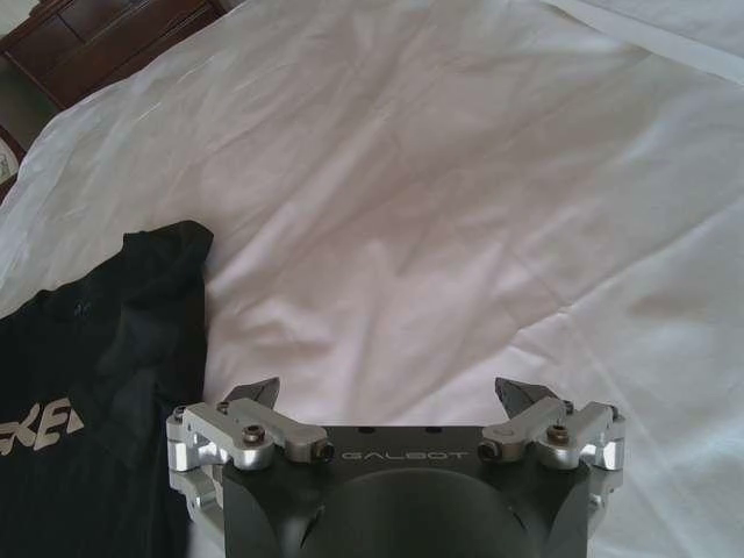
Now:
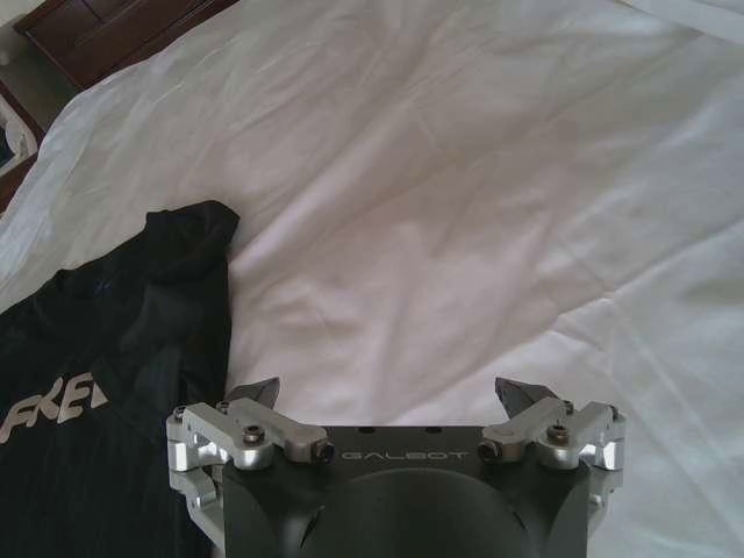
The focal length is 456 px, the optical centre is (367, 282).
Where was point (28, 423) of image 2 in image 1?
[4, 451]
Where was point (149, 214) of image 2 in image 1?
[126, 235]
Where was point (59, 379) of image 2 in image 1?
[36, 406]
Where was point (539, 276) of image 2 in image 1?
[500, 292]
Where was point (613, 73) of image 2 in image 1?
[570, 91]
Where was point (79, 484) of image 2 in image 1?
[55, 512]
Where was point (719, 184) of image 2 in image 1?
[665, 200]
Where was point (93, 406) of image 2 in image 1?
[69, 431]
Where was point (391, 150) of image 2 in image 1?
[361, 169]
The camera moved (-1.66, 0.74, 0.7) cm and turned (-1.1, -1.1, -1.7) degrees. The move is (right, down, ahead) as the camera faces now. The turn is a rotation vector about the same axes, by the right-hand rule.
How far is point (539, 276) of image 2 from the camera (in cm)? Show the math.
In image 1: (500, 292)
Lens distortion: small
Without the rotation = (500, 292) rotated by (1.1, 1.1, 1.7) degrees = (509, 287)
Parallax in x = 509 - 539 = -30 px
Pixels from centre = 509 - 367 = 142 px
Depth = (focal length * move right - pixels from centre * move ahead) / parallax = (456 * (-1.66) - 142 * 0.7) / (-30) = (-756.96 - 99.4) / (-30) = -856.36 / (-30) = 28.5 cm
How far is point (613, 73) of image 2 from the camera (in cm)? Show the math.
In image 1: (570, 91)
Lens distortion: small
Without the rotation = (570, 91) rotated by (1.1, 1.1, 1.7) degrees = (588, 85)
Parallax in x = 588 - 613 = -25 px
Pixels from centre = 588 - 367 = 221 px
Depth = (focal length * move right - pixels from centre * move ahead) / parallax = (456 * (-1.66) - 221 * 0.7) / (-25) = (-756.96 - 154.7) / (-25) = -911.66 / (-25) = 36.5 cm
